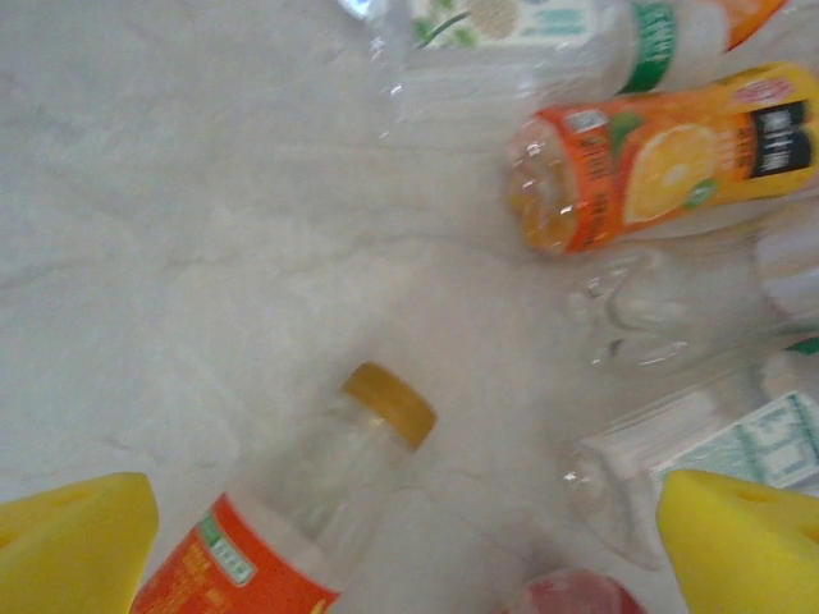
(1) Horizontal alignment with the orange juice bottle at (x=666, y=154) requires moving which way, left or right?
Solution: Right.
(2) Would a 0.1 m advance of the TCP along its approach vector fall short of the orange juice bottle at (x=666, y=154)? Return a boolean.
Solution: True
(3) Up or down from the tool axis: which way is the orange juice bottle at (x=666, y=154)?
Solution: Up.
